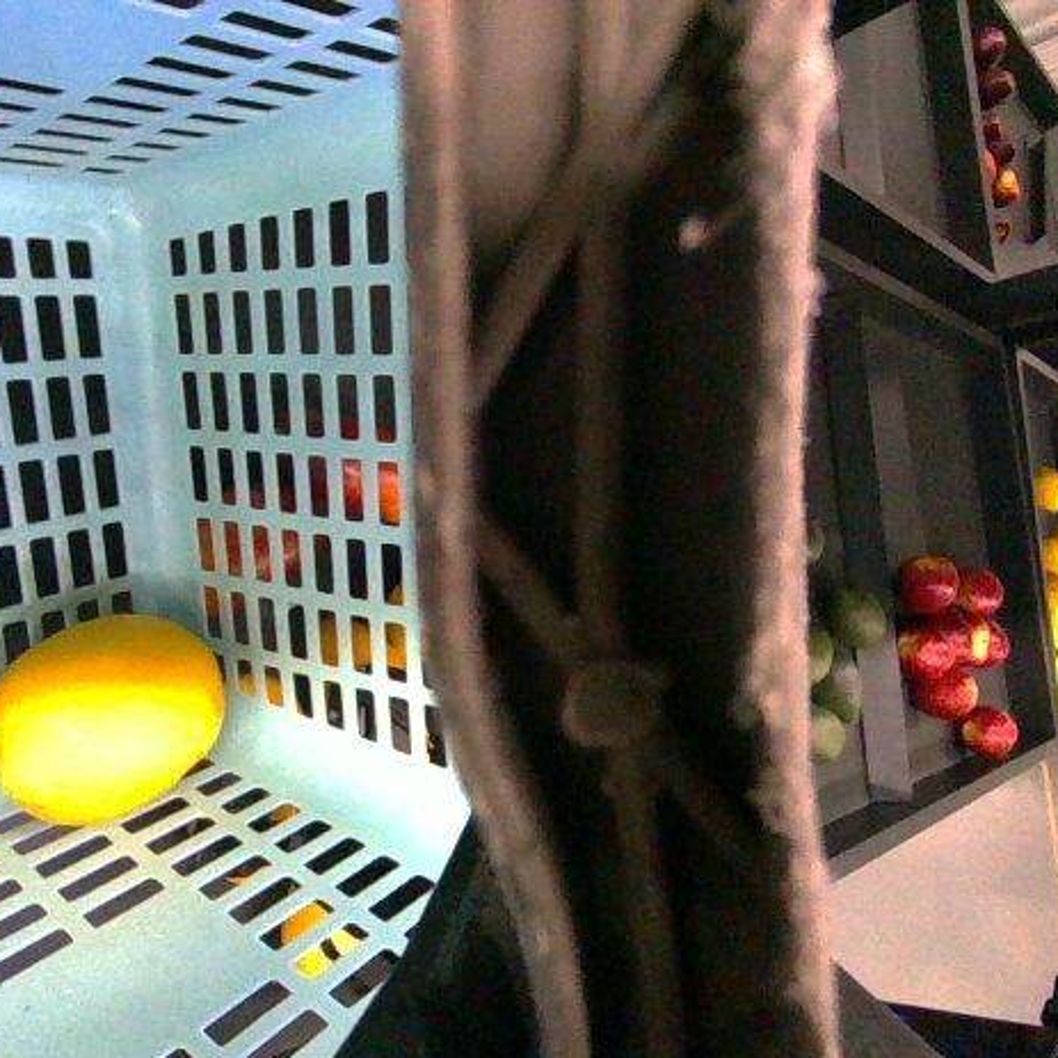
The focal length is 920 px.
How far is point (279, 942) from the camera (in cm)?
25.8
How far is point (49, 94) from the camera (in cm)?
21.7
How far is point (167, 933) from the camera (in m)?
0.255
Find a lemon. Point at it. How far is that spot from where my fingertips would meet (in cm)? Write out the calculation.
Where the fingertips would meet: at (559, 753), depth ≈ 10.2 cm
Lemon: at (106, 714), depth ≈ 27.4 cm
Ahead = object depth - fingertip depth = 27.4 - 10.2 = 17.2 cm
Right of the fingertips ≈ -12.1 cm
Down from the fingertips ≈ 2.5 cm
Total distance = √(ahead² + right² + down²) = √(17.2² + (-12.1)² + 2.5²) = 21.2 cm
